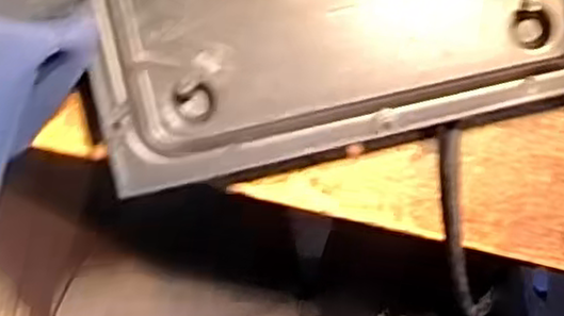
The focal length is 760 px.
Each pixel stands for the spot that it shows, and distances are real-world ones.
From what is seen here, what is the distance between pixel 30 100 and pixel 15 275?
3.005 feet

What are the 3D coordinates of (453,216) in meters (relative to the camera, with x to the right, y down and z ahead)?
(0.071, 0.025, 0.311)

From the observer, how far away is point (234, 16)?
0.296m

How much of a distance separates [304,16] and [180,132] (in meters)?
0.065

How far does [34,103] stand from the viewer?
270 mm

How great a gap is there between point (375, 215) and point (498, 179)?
0.054m

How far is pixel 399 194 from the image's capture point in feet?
1.041

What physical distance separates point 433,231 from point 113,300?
36.2 centimetres

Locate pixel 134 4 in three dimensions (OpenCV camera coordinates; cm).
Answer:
(-5.4, -5.8, 29.5)

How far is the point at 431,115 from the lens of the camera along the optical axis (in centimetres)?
27.9

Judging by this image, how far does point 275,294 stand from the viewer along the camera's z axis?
604 millimetres

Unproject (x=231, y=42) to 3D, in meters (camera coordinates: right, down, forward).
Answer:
(-0.018, -0.045, 0.297)

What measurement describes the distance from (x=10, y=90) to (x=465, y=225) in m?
0.178

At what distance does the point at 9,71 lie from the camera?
0.789ft

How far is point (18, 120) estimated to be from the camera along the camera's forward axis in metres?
0.269

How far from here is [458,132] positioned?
300 millimetres

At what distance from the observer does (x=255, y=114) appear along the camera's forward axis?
301mm
